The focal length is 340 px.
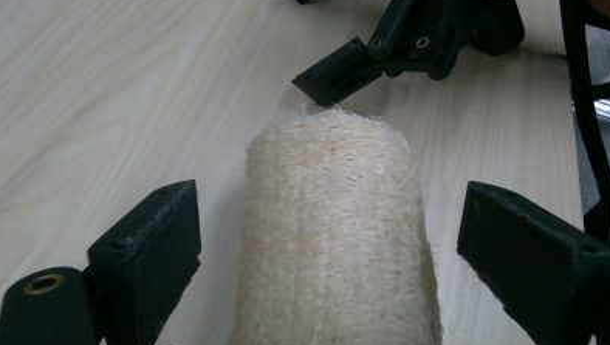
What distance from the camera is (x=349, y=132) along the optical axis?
0.104 m

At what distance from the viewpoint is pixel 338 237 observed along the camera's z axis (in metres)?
0.088

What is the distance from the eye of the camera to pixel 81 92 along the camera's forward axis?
0.179 metres

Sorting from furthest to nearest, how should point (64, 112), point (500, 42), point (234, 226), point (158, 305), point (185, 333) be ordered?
point (500, 42)
point (64, 112)
point (234, 226)
point (185, 333)
point (158, 305)

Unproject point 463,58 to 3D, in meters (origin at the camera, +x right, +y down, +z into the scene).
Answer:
(0.104, -0.075, 0.221)

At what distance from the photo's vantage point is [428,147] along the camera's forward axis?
181 millimetres

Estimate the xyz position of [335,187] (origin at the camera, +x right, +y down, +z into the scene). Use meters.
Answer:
(0.009, 0.004, 0.096)

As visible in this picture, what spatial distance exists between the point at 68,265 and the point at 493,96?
0.779 feet

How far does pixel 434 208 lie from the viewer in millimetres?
163

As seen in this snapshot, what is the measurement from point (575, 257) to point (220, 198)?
5.05 inches

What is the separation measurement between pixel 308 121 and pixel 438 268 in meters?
0.091

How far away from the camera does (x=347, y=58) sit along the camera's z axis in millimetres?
156

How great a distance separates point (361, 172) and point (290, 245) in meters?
0.030

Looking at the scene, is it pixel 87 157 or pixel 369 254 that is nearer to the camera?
pixel 369 254

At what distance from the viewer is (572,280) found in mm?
64

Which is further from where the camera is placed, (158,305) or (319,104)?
(319,104)

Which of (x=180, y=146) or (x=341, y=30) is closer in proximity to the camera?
(x=180, y=146)

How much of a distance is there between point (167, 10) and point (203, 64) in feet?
0.189

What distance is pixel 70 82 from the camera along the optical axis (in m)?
0.182

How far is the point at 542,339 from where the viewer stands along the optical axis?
0.070 m

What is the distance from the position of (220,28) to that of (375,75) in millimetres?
112

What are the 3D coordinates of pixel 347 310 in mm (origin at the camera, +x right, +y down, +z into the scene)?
(10, 32, 77)

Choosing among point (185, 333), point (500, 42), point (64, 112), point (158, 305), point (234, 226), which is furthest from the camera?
point (500, 42)
